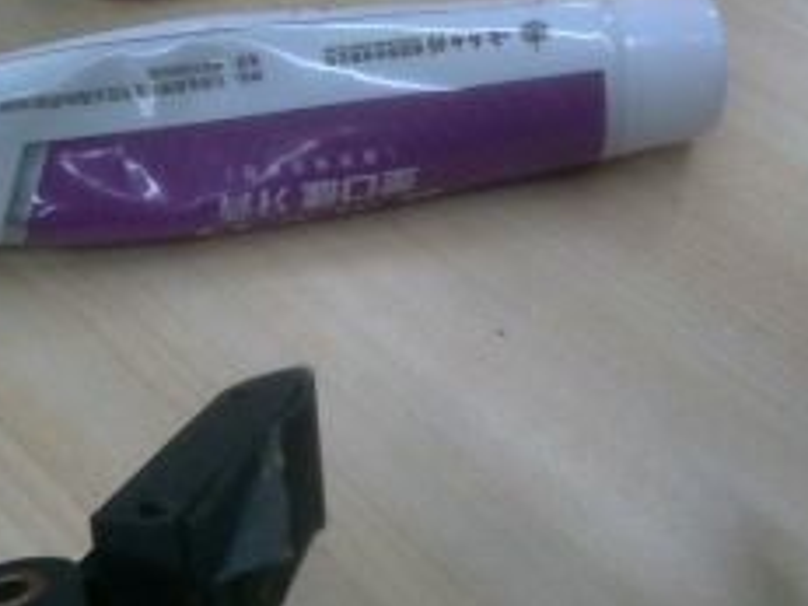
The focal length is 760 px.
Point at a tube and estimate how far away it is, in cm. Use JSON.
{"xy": [257, 120], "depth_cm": 13.6}
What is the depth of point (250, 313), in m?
0.15
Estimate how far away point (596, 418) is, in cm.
13.7
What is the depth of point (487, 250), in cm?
15.2
